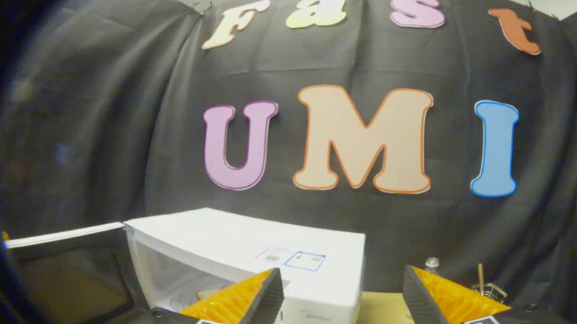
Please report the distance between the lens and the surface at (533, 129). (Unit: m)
I'd say 0.368 metres.

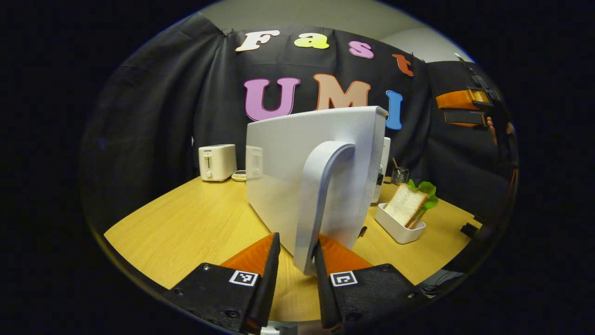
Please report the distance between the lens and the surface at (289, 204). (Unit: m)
I'd say 0.183 metres.

